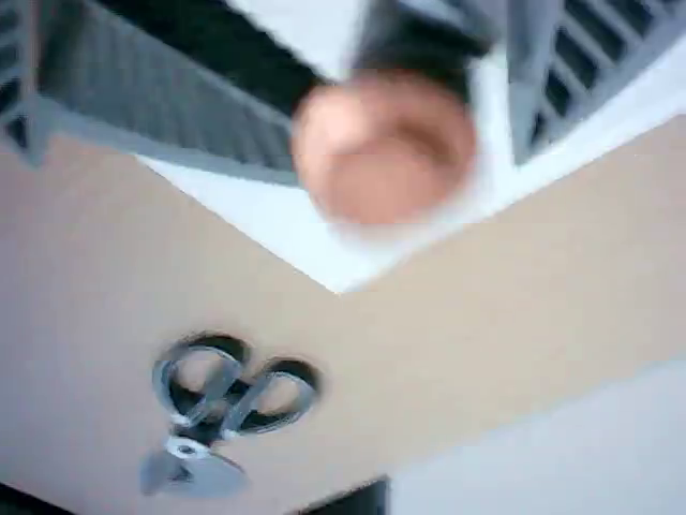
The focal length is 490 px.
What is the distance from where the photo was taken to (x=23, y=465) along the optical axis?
275 mm

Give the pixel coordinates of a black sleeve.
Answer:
[419, 43]

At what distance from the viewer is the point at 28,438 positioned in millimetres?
277
